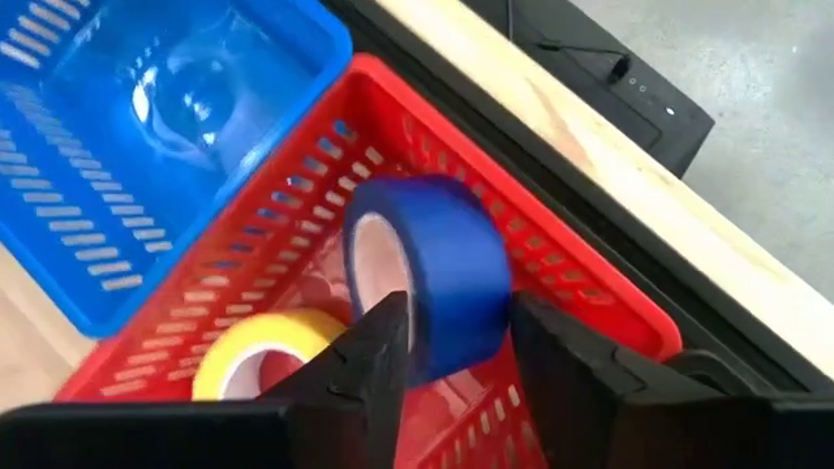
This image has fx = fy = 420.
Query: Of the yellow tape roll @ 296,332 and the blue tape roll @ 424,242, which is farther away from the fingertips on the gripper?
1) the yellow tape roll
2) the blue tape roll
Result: 1
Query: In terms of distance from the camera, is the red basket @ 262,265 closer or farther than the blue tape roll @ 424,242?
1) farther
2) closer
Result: 1
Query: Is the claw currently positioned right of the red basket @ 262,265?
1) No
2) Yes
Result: 2
